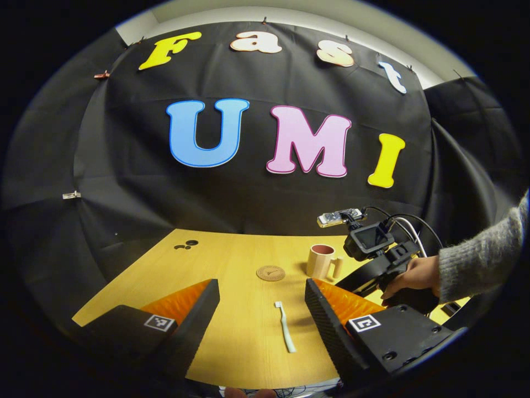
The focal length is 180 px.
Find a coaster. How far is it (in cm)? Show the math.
Location: (270, 273)
Edges: (255, 273), (285, 273)
Apparent span = 285 - 255 = 30 px
Physical span: about 9.1 cm
Distance from the camera = focal length * physical span / apparent span = 180 * 9.1 / 30 = 54.6 cm
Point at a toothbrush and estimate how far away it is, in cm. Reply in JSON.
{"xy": [286, 333], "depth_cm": 26.9}
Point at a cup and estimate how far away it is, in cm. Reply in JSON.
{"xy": [322, 261], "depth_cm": 47.1}
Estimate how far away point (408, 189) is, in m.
0.706
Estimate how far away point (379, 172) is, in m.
0.683
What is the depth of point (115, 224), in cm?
63.0
